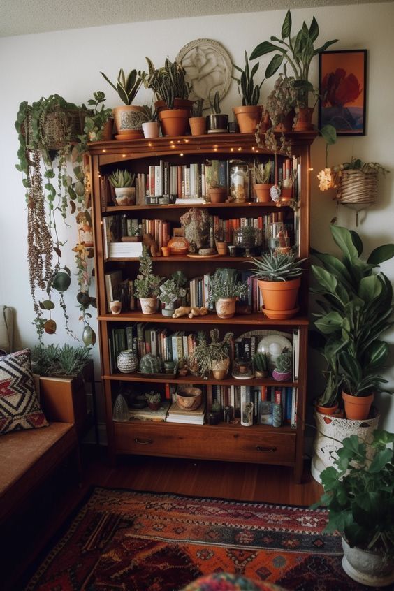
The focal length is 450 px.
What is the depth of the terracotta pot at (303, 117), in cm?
229.3
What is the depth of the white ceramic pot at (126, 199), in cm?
260.4
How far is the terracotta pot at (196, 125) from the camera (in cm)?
238.2
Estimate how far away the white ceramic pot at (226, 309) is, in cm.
249.6
